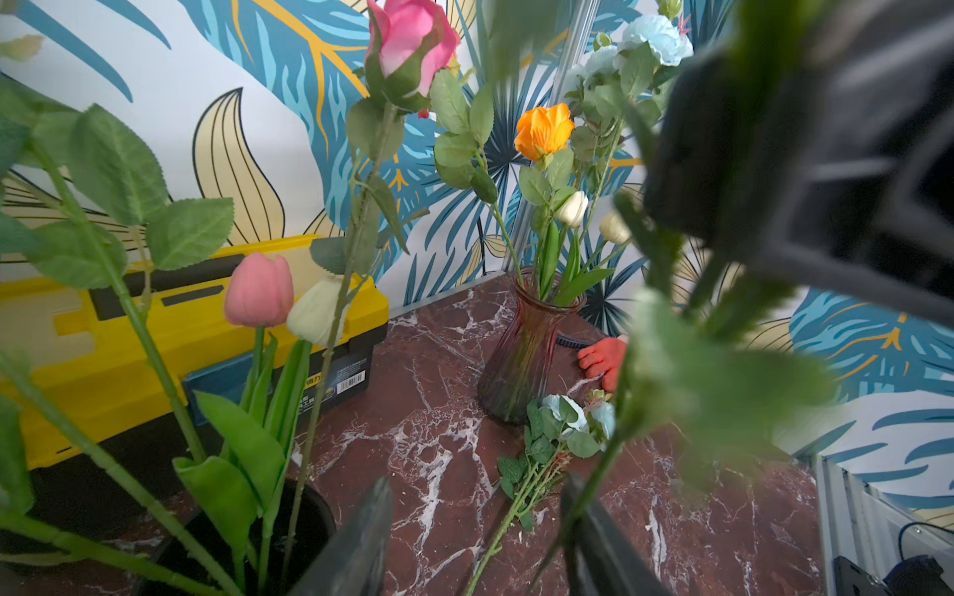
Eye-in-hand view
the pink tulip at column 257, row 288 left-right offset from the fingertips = 5.3 inches left
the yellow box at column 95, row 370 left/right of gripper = left
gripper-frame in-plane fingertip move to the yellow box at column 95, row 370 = 11.0 inches left, 2.6 inches down
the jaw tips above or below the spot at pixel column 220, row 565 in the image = above
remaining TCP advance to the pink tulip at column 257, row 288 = 4.9 inches
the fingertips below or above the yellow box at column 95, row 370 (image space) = below
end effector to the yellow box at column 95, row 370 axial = 5.2 inches
